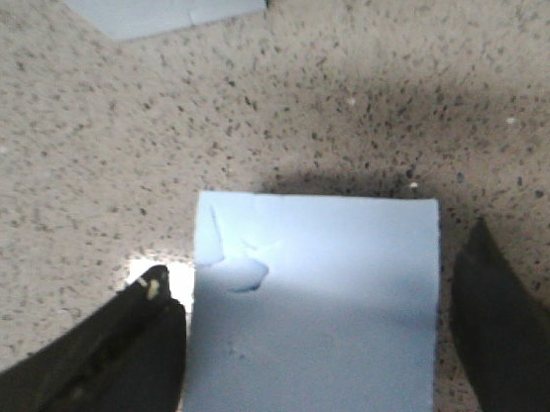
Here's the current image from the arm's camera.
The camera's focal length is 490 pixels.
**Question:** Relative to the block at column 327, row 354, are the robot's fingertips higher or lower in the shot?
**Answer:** higher

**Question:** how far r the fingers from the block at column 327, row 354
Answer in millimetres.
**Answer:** 13 millimetres

